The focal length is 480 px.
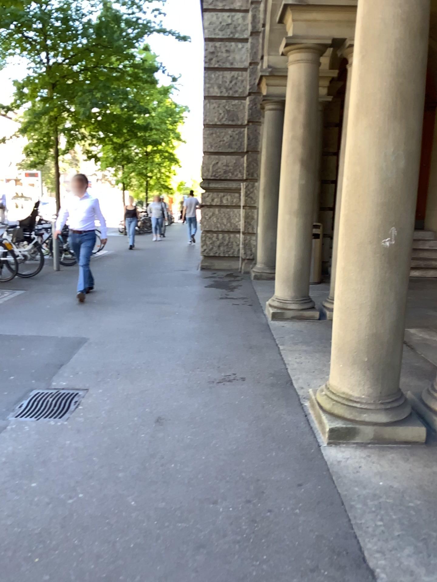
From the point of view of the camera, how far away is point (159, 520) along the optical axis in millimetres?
2135

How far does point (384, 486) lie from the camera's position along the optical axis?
93.2 inches

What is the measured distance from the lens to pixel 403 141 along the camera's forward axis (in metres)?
2.58

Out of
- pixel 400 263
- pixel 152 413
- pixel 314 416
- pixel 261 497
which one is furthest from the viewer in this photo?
pixel 152 413

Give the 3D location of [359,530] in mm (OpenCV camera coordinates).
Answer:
(605, 1039, 2064)

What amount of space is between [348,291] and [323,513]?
1221mm

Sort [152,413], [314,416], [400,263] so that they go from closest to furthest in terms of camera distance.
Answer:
[400,263] → [314,416] → [152,413]

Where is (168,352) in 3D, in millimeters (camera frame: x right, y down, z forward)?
(-484, 599, 4535)

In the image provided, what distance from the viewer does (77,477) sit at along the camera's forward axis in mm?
2475

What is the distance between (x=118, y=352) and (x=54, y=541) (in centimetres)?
260

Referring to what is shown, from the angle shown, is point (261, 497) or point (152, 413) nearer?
point (261, 497)

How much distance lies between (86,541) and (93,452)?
2.47 feet

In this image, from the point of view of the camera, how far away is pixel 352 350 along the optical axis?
2834 mm

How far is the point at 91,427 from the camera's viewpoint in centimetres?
304

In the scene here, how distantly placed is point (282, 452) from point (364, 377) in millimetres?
660

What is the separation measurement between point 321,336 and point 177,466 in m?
2.70

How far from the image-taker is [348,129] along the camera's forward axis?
2.69m

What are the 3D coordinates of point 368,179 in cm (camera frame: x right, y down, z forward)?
(84, -61, 268)

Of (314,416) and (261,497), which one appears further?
(314,416)

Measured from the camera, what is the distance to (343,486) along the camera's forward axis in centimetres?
238

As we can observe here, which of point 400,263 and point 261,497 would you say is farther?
point 400,263

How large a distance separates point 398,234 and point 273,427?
1.39 metres

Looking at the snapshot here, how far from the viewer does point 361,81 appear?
2.59 m
